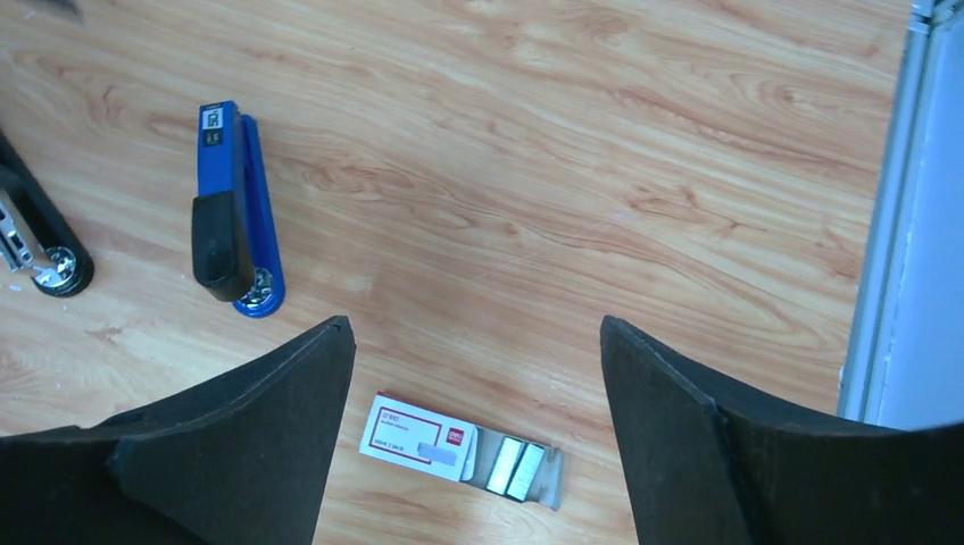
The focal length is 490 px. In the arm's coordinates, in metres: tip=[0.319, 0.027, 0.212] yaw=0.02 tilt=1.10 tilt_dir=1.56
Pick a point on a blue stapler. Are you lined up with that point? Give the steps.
Blue stapler: pixel (235, 256)
Spot straight below the gripper: (454, 358)
Gap right in the picture ≈ -0.130 m
Gap up in the picture ≈ 0.056 m
Picture right, in the arm's axes = (cos(yaw), sin(yaw)) = (cos(0.02), sin(0.02)) = (1.000, 0.020)
Picture up, in the arm's axes = (-sin(yaw), cos(yaw)) = (-0.020, 1.000)
Move = gap right × picture right + gap up × picture up = -0.130 × (1.000, 0.020) + 0.056 × (-0.020, 1.000) = (-0.131, 0.053) m
Goal = tip + move = (0.319, 0.027) + (-0.131, 0.053) = (0.188, 0.080) m
Length of the move = √((-0.131)² + 0.053²) = 0.141 m
Lined up (within 0.02 m)? 0.141 ≥ 0.02, so no
